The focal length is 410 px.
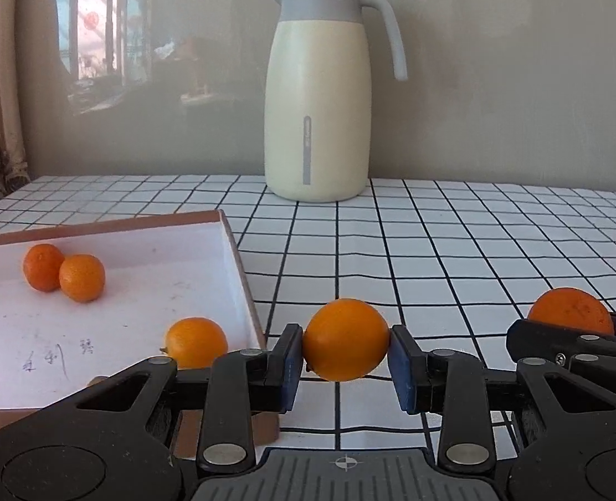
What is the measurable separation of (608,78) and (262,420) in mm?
701

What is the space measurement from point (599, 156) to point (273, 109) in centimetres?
53.8

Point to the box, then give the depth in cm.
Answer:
[231,255], 29.8 cm

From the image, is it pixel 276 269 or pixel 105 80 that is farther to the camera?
pixel 105 80

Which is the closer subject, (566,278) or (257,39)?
(566,278)

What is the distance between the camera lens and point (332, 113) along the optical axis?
0.448 metres

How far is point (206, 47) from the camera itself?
21.66 inches

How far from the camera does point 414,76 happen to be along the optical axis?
1.786 ft

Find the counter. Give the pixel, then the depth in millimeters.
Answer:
[458,251], 381 millimeters

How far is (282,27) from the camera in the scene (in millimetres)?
429

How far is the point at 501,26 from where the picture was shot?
497mm

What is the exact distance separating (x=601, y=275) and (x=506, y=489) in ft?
1.232

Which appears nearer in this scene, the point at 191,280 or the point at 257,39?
the point at 191,280

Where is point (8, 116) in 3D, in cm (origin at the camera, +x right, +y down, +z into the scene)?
(-54.4, -22.8, 56.9)

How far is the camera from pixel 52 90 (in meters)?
0.587

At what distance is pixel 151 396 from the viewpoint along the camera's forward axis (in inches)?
3.11

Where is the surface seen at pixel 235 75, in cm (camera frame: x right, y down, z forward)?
(-11.0, -25.5, 56.5)

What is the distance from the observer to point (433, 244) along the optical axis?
0.395 metres

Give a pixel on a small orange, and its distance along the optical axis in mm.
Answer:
(345,340), 140 mm

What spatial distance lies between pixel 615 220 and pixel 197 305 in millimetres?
526
